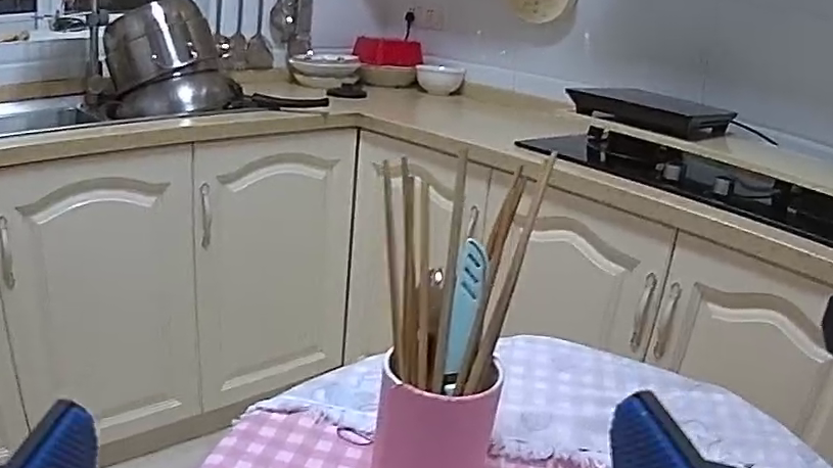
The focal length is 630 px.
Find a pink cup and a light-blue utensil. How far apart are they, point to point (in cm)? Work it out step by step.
Pink cup: pixel (427, 466), depth ≈ 38.7 cm
Light-blue utensil: pixel (473, 258), depth ≈ 43.9 cm
Gap across the image ≈ 13.9 cm
Depth gap = 43.9 - 38.7 = 5.2 cm
Distance = √(gap across the image² + depth gap²) = √(13.9² + 5.2²) = 14.8 cm
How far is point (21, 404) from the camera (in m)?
1.140
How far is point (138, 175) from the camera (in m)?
1.178
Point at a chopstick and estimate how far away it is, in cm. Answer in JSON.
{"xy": [478, 364], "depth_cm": 41.2}
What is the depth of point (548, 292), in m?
1.143
